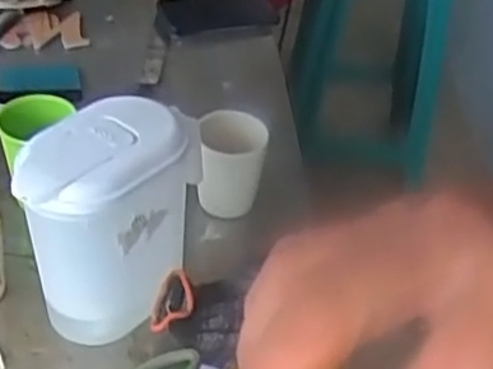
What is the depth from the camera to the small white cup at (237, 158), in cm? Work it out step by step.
Edge pixels: (234, 109), (232, 218)
Real size parallel to the image plane ~ 11.1 cm
Size in pixels = sqrt((234 - 232)**2 + (218 - 109)**2) = 109 px
Focal length ~ 780 px
Depth = focal length * real size / size in pixels = 780 * 11.1 / 109 = 79.4 cm
